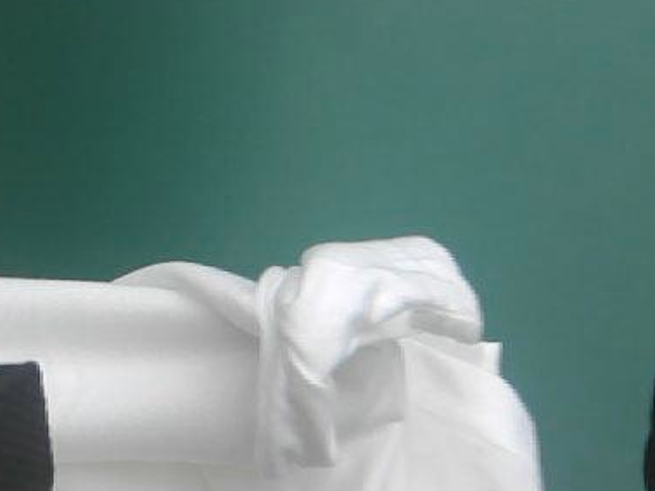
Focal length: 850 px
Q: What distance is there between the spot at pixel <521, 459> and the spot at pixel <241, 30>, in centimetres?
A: Approximately 19.3cm.
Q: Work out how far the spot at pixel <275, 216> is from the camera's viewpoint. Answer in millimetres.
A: Roughly 317mm.
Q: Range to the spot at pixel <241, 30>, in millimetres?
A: 341mm or so.
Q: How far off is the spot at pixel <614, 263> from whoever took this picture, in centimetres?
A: About 31.0cm.
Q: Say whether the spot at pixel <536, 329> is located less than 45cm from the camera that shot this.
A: yes
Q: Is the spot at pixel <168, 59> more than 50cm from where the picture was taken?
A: no
